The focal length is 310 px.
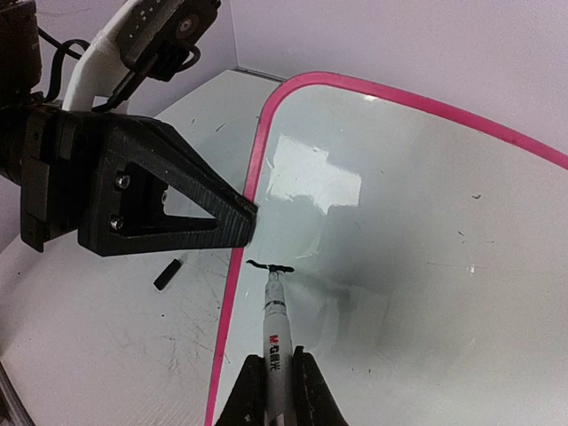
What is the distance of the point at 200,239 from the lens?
0.448 feet

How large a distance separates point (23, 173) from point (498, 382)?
0.854 feet

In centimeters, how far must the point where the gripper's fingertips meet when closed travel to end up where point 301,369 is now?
1.4

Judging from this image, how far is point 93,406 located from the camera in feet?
0.812

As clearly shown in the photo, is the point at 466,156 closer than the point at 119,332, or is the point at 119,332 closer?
the point at 466,156

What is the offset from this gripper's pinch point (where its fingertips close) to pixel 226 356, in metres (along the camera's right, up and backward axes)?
(-0.032, -0.032, -0.071)

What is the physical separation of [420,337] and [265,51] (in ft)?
2.223

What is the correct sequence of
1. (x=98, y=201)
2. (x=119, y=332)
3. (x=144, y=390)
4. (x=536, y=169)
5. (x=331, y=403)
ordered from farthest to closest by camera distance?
(x=119, y=332)
(x=144, y=390)
(x=98, y=201)
(x=536, y=169)
(x=331, y=403)

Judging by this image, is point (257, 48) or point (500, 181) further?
point (257, 48)

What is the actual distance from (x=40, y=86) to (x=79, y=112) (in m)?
0.413

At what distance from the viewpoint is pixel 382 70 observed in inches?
19.84

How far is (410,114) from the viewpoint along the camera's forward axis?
10.6 cm

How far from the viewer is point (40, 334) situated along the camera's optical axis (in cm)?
29.6

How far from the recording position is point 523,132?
0.394 m

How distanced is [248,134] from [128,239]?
0.397 metres

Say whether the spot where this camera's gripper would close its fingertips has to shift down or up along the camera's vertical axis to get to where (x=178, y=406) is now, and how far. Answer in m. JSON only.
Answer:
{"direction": "down", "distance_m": 0.142}

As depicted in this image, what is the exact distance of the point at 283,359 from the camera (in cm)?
8.9

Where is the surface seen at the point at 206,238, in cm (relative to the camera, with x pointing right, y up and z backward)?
(-3.3, -1.1, -13.6)

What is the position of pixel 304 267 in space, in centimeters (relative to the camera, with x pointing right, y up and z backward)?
(1.2, -2.4, -13.7)

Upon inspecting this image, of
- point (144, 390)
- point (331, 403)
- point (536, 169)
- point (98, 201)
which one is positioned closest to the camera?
point (331, 403)

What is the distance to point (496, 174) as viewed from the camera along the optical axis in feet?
0.331

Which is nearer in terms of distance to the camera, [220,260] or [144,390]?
[144,390]

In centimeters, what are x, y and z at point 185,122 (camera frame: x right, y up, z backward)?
(-17.3, 17.1, -53.5)

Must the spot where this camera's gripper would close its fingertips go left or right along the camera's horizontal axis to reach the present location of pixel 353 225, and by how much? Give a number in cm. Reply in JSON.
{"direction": "right", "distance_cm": 2.9}

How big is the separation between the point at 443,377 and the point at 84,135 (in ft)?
0.681

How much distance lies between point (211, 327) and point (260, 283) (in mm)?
194

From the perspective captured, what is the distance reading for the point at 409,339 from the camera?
131mm
